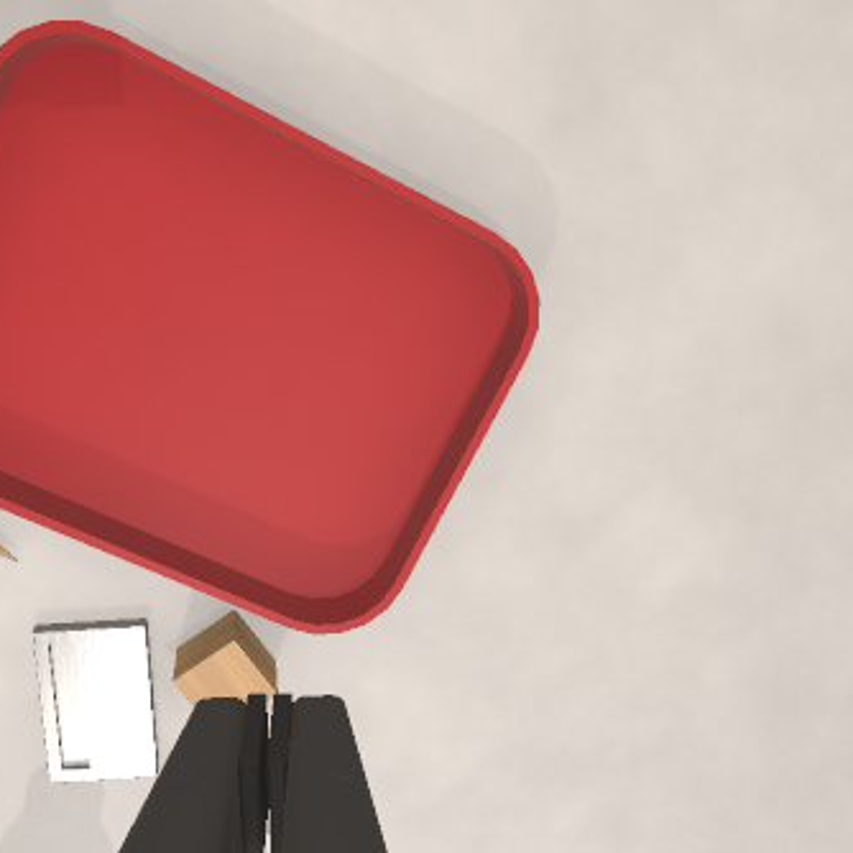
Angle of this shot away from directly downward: 17 deg
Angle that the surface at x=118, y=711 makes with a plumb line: 90 deg
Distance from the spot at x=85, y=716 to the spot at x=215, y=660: 3.1 inches
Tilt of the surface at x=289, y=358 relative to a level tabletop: 0 deg
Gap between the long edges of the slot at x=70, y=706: 0.5 inches
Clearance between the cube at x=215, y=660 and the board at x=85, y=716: 0.5 inches
